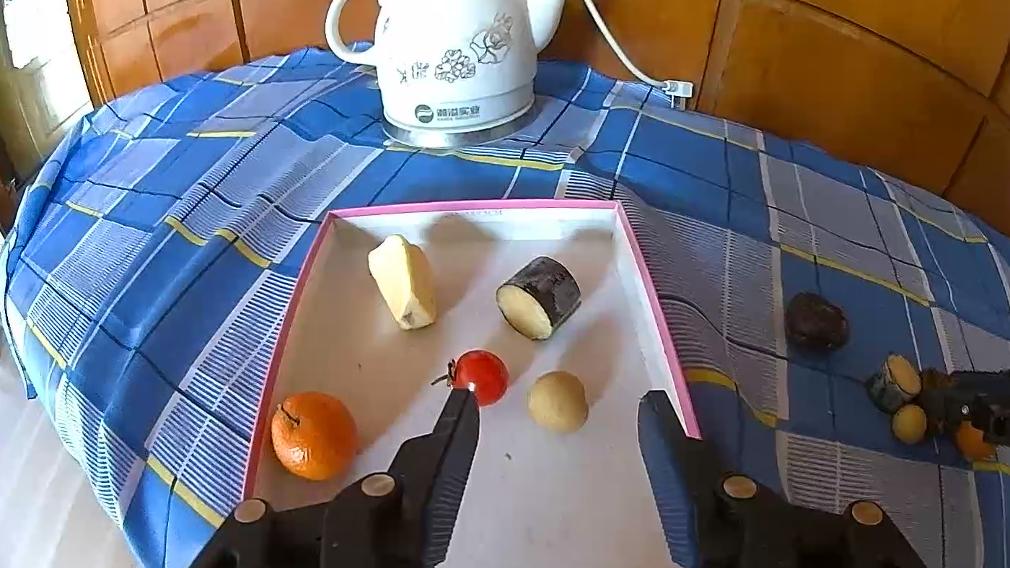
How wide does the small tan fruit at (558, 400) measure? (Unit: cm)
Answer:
2.5 cm.
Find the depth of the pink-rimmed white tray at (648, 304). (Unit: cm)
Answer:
22.3 cm.
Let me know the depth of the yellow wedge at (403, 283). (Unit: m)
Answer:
0.210 m.
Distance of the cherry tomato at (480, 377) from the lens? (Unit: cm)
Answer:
19.0 cm.
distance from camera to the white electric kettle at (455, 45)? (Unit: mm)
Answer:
304 mm.
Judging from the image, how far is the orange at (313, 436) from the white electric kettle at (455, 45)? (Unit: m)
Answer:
0.292 m.
